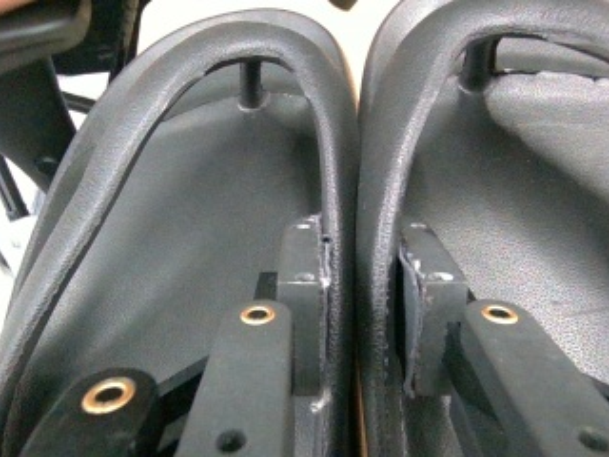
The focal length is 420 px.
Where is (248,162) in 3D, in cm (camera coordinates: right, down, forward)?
(-2.5, -2.9, 18.7)

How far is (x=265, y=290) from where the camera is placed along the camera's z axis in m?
0.086

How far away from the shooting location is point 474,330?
6.8cm

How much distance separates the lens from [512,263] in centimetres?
13.0

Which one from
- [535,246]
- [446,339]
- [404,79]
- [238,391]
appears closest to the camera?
[238,391]

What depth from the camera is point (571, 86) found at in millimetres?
164

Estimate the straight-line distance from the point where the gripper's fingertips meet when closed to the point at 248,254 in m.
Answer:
0.065

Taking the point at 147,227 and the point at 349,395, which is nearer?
the point at 349,395

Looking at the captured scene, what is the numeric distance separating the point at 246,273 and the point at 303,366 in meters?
0.085

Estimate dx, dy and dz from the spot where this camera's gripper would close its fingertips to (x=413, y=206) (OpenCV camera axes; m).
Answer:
(0.027, -0.014, 0.038)

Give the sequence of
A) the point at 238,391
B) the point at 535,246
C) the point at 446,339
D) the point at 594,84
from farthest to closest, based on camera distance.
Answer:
the point at 594,84 > the point at 535,246 > the point at 446,339 > the point at 238,391

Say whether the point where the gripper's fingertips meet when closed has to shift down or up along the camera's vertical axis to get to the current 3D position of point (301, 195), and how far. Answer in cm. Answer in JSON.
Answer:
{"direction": "up", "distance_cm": 2.0}

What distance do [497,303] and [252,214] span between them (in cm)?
11.9

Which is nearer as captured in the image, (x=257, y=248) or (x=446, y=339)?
(x=446, y=339)

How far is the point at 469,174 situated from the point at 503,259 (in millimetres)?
41

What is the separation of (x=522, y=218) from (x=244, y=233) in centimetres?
10.6

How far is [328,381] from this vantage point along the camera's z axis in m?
0.086

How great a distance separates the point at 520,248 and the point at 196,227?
0.415 feet

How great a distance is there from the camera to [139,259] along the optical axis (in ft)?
0.575

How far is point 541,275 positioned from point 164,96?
0.410ft

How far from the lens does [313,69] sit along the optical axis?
0.379 ft

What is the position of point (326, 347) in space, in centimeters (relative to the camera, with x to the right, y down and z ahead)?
(0.5, 2.5, 8.5)

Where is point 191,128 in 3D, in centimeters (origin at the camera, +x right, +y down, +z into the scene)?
(-5.4, -4.8, 20.1)

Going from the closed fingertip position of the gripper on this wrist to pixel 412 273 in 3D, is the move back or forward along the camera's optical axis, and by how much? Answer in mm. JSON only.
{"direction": "back", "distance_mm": 32}

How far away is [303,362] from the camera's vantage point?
8.0cm

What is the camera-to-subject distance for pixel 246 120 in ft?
0.631

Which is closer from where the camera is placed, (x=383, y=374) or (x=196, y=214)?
(x=383, y=374)
